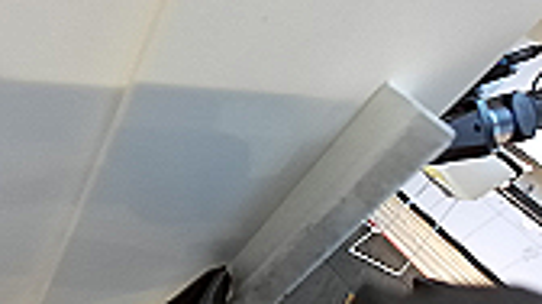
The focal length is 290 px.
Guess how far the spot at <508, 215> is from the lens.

Seen from the camera, the spot at <508, 215> lies at a depth of 368.8 centimeters.

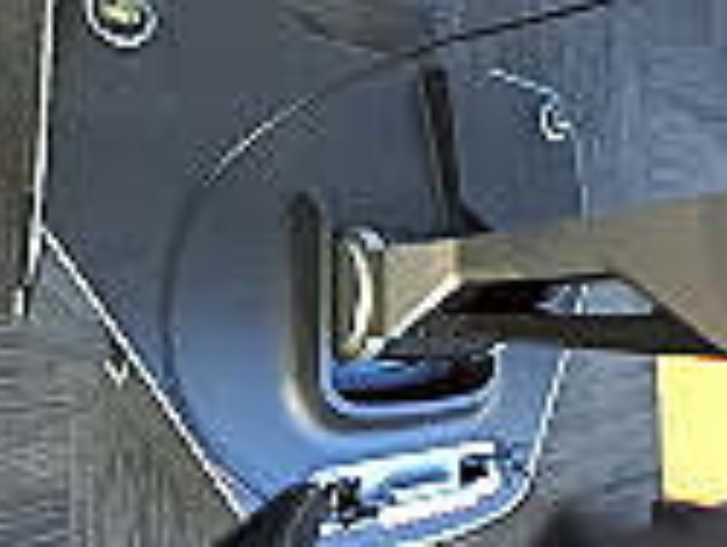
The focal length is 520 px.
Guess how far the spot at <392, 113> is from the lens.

Seen from the camera, the spot at <392, 113> lies at a depth of 66.7 centimeters.

